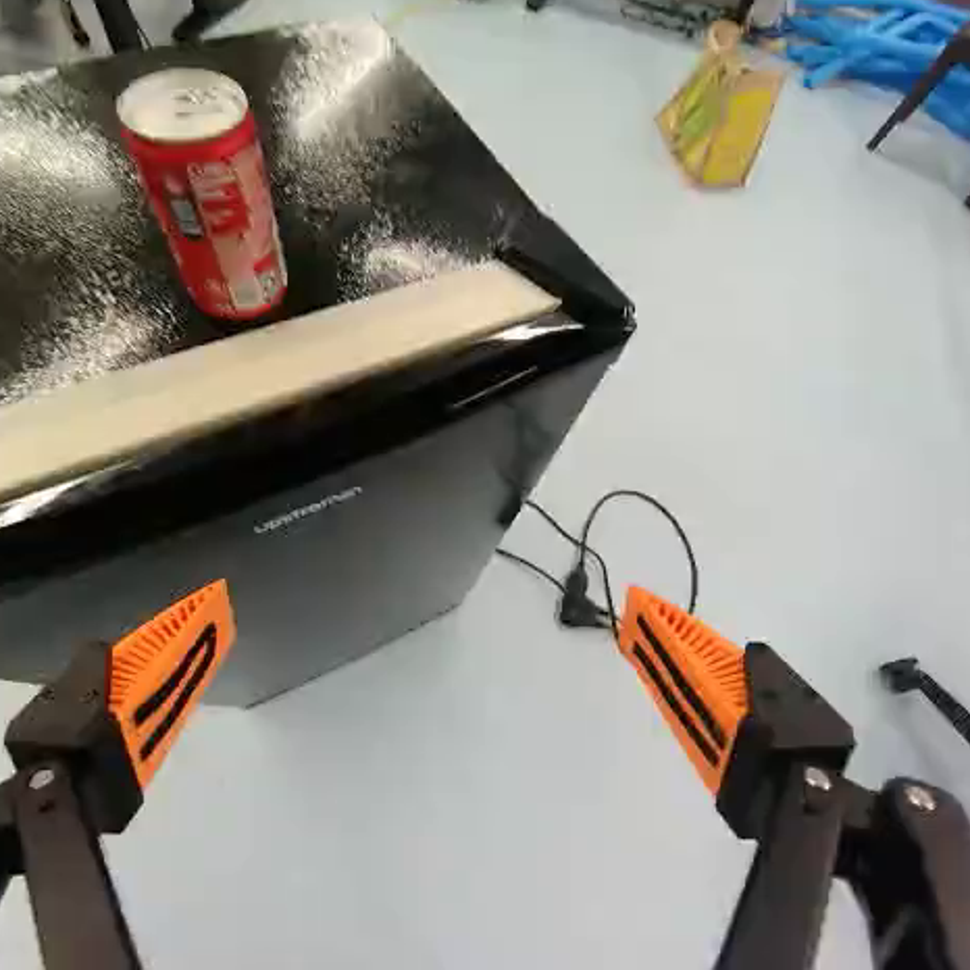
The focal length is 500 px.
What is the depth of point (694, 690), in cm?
13.3
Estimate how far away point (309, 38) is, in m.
0.442
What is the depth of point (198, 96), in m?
0.219
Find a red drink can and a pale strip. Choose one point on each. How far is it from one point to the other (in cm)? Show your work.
Red drink can: pixel (219, 209), depth: about 23.3 cm
Pale strip: pixel (177, 409), depth: about 27.1 cm
Gap in the image plane: about 9.6 cm
Depth gap = 27.1 - 23.3 = 3.8 cm
Distance = sqrt(gap in the image plane^2 + depth gap^2) = sqrt(9.6^2 + 3.8^2) = 10.3 cm
